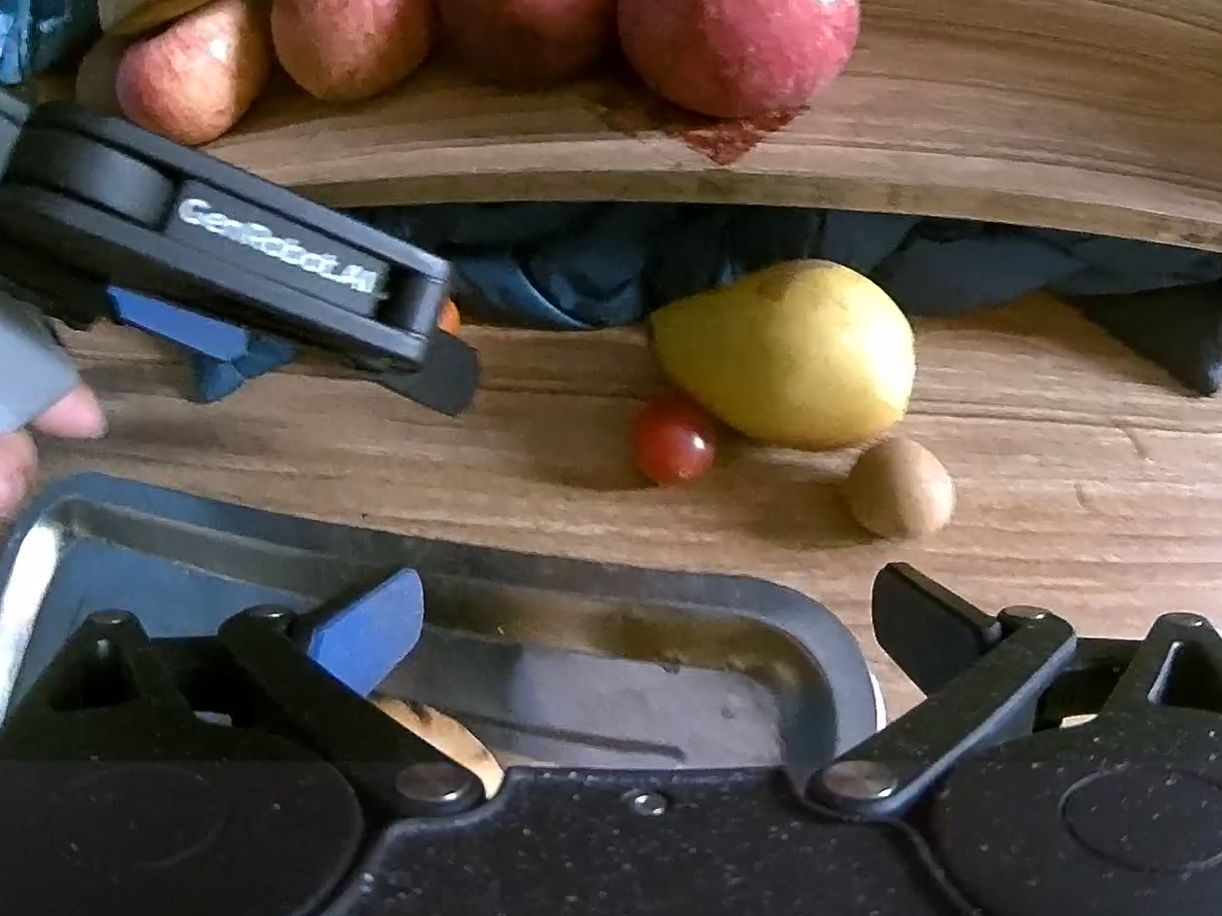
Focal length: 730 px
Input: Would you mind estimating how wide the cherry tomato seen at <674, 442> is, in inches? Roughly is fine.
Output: 1 in
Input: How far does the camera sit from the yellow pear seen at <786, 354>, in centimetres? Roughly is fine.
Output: 18 cm
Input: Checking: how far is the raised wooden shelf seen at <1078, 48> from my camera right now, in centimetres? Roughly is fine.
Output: 22 cm
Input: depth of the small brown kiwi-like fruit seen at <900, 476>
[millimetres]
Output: 180 mm
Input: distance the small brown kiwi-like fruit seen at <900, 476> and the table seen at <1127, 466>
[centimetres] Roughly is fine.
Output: 9 cm
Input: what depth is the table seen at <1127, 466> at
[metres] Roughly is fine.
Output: 0.20 m
